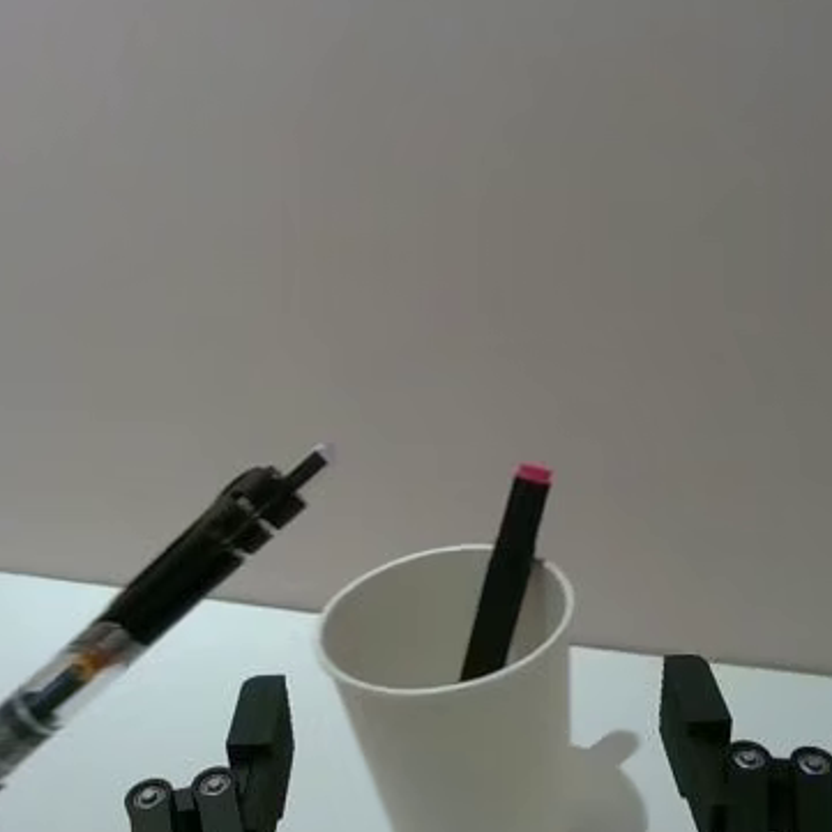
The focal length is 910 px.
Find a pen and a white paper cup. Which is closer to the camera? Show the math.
Pen: at (259, 503), depth ≈ 18.1 cm
White paper cup: at (469, 757), depth ≈ 28.0 cm
Compare the depths: 18.1 < 28.0
Answer: pen
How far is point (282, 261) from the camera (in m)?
0.439
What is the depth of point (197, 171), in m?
0.436
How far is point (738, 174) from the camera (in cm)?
33.6
